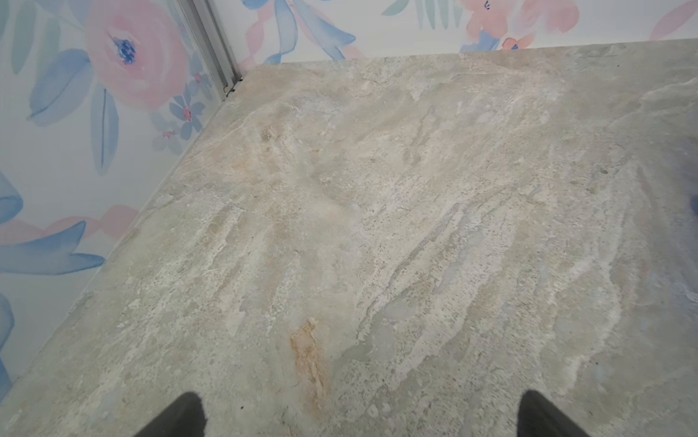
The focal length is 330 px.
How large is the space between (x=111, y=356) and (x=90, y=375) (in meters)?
0.01

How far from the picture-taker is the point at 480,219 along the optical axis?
0.836ft

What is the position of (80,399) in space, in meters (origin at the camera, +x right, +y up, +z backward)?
(-0.174, -0.109, -0.218)

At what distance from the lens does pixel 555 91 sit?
344mm

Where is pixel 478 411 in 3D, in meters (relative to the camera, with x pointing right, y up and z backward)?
(0.070, -0.098, -0.174)

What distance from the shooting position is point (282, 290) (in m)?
0.24

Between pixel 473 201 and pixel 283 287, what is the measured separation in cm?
16.6

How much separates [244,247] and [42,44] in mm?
253

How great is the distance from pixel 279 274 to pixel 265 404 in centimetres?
8.6

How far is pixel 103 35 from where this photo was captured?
357mm

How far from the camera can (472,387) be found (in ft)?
0.59

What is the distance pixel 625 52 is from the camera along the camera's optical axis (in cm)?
37.2

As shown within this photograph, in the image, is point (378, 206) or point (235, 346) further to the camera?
point (378, 206)

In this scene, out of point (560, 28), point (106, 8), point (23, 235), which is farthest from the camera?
point (560, 28)

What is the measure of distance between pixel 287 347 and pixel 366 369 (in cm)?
5.5

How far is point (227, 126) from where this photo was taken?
0.41 meters

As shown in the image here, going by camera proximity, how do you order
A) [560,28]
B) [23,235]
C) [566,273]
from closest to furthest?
[566,273] → [23,235] → [560,28]

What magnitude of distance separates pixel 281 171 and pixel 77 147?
20.2 cm

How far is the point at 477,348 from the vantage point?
7.65 inches

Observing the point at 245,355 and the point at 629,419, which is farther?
the point at 245,355

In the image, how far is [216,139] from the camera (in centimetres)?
39.2

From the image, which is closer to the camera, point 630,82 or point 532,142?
point 532,142

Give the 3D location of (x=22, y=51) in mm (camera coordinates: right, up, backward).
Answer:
(-278, 133, -290)
